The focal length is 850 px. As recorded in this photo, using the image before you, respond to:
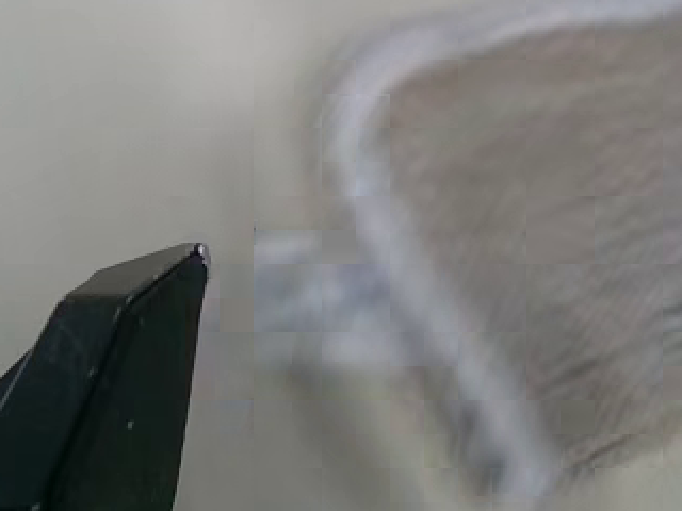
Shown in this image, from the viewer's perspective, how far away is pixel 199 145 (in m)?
0.180

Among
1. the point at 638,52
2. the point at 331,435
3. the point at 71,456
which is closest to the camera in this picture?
the point at 71,456

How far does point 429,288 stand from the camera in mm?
165

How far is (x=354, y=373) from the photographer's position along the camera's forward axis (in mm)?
156

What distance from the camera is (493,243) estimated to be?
0.560 feet

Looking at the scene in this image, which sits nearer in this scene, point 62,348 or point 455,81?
point 62,348

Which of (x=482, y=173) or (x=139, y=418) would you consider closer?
(x=139, y=418)

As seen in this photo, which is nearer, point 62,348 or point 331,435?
point 62,348

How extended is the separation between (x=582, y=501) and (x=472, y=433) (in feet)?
0.075

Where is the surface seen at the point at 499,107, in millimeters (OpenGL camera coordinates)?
(37, 34, -191)

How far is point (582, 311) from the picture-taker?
16.4 cm

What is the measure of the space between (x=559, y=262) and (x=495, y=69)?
55 millimetres

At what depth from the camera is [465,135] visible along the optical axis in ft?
0.608

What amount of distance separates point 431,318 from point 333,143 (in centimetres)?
4.5

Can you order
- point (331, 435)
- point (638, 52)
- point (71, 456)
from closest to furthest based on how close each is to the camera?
1. point (71, 456)
2. point (331, 435)
3. point (638, 52)

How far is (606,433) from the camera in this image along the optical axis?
153 millimetres

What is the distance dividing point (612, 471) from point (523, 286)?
0.039 m

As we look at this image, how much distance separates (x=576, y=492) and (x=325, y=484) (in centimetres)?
4.5

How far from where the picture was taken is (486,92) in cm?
19.3

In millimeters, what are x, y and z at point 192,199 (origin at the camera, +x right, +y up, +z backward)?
(-30, 11, -172)

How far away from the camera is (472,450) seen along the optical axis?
152 millimetres

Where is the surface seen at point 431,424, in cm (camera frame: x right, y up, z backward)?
(1.7, -3.1, -15.3)

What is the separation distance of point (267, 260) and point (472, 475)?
5.6cm
